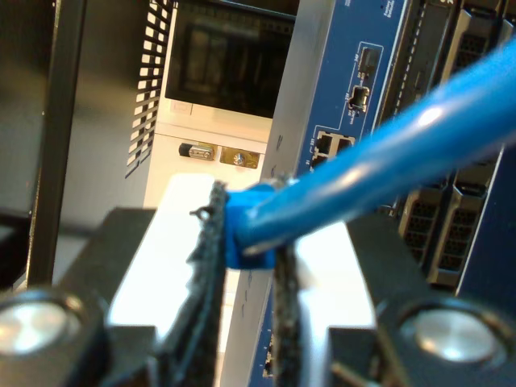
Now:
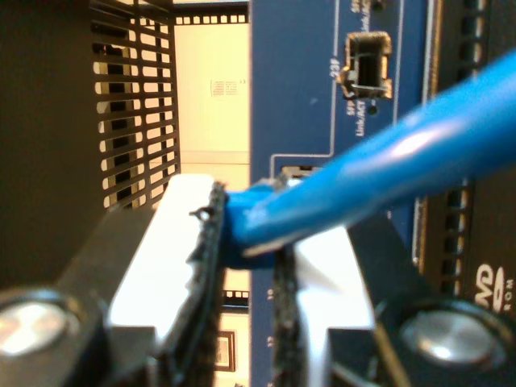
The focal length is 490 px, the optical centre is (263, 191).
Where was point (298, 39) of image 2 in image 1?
[336, 82]
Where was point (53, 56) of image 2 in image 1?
[134, 36]
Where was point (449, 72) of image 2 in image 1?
[388, 107]
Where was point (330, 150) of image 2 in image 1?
[339, 127]
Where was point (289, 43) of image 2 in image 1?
[332, 83]
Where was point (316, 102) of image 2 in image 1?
[337, 107]
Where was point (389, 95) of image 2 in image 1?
[364, 110]
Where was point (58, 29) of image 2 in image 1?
[138, 18]
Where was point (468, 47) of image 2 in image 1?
[396, 99]
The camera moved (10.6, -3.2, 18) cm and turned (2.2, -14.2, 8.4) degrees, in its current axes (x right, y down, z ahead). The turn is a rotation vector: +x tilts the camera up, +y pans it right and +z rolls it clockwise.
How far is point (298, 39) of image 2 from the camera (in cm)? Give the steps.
In image 1: (336, 82)
Lens distortion: small
With the camera's turn undone = (336, 82) rotated by (-2.2, 14.2, -8.4) degrees = (449, 76)
Disparity in x = 449 - 298 = 151 px
Pixels from centre = 449 - 263 = 186 px
Depth = (focal length × move right - pixels from centre × move ahead) / disparity = (490 × 10.6 - 186 × 18) / 151 = (5194 - 3348) / 151 = 1846 / 151 = 12.2 cm
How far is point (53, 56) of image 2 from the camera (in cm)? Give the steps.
In image 1: (134, 36)
Lens distortion: small
With the camera's turn undone = (134, 36) rotated by (-2.2, 14.2, -8.4) degrees = (240, 73)
Disparity in x = 240 - 53 = 187 px
Pixels from centre = 240 - 263 = -23 px
Depth = (focal length × move right - pixels from centre × move ahead) / disparity = (490 × 10.6 - (-23) × 18) / 187 = (5194 - (-414)) / 187 = 5608 / 187 = 30.0 cm
